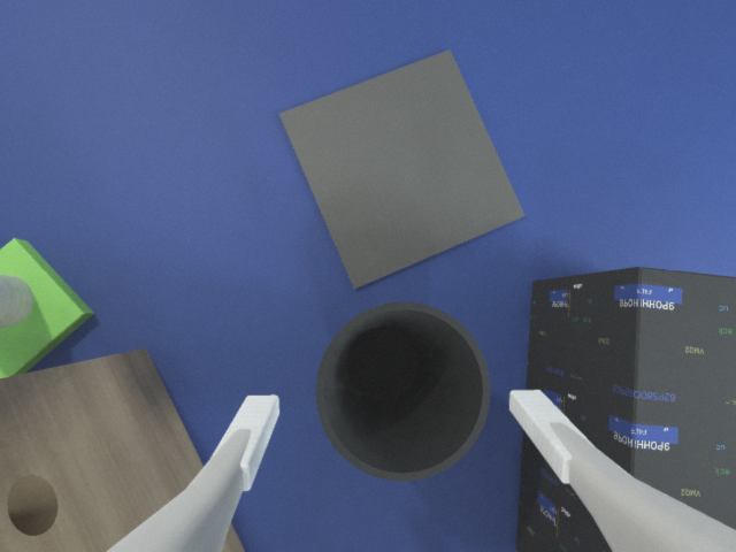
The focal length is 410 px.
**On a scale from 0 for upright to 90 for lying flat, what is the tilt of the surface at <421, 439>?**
around 8°

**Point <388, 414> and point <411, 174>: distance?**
around 0.132m

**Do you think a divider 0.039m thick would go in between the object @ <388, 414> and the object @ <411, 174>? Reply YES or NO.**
NO

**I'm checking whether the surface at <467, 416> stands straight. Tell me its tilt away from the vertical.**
around 8°

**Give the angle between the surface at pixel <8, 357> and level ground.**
around 0°

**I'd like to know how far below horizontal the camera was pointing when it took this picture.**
around 84°

